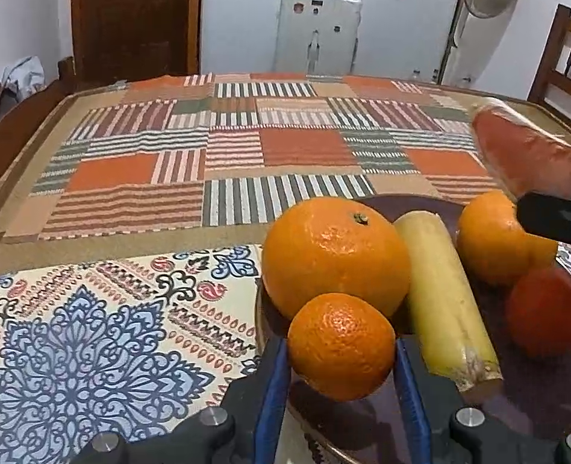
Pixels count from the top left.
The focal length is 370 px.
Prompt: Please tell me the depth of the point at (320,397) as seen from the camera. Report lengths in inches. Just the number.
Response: 5.4

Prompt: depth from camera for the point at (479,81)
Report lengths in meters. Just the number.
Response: 1.784

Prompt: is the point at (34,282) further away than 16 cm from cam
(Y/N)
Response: Y

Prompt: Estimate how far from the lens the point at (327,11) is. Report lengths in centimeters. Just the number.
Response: 141.9

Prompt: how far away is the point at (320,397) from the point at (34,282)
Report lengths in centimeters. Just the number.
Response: 19.9

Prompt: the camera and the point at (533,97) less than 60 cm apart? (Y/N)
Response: N

